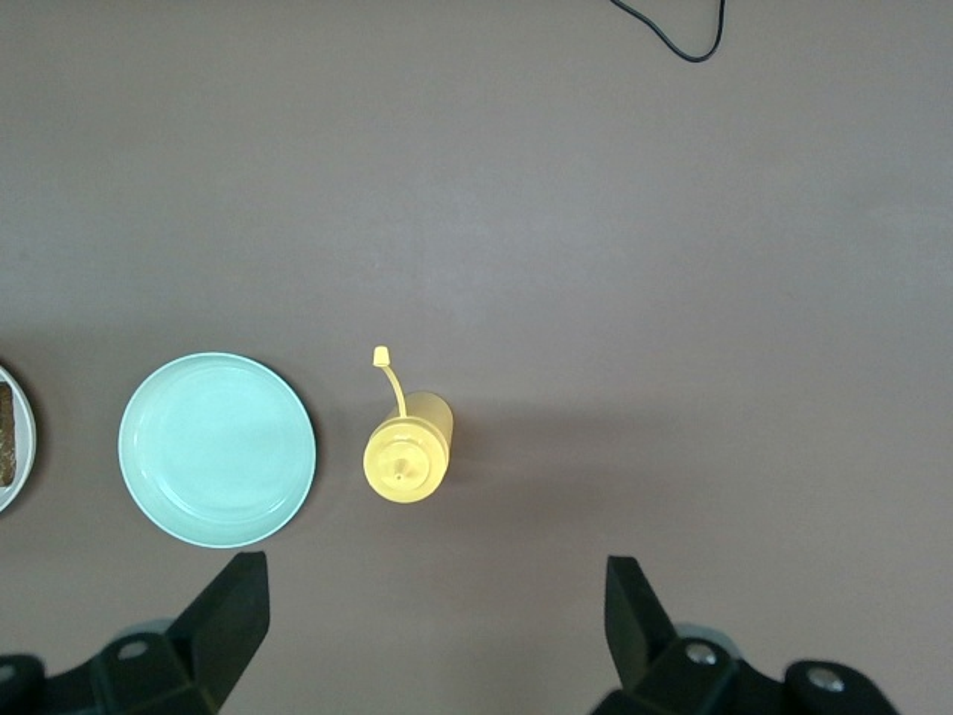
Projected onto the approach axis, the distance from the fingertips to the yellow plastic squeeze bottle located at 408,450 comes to 25 centimeters.
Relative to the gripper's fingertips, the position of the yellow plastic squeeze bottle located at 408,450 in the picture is higher.
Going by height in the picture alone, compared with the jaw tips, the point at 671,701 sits lower.
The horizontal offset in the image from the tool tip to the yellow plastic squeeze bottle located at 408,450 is 4 centimeters to the left.
